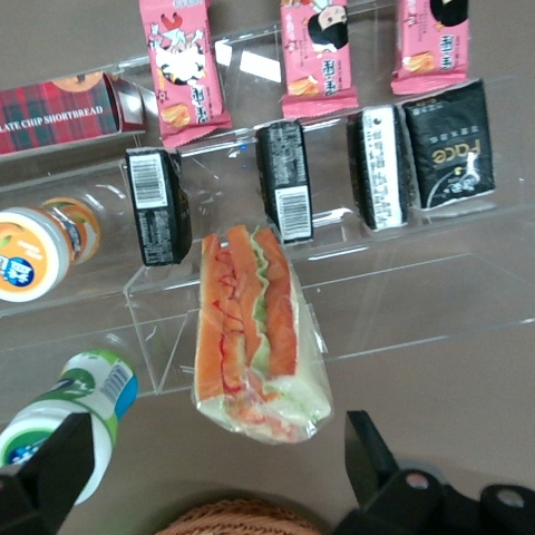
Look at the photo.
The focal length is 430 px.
Euclidean distance to the sandwich at (251, 334) from fingertips = 48 mm
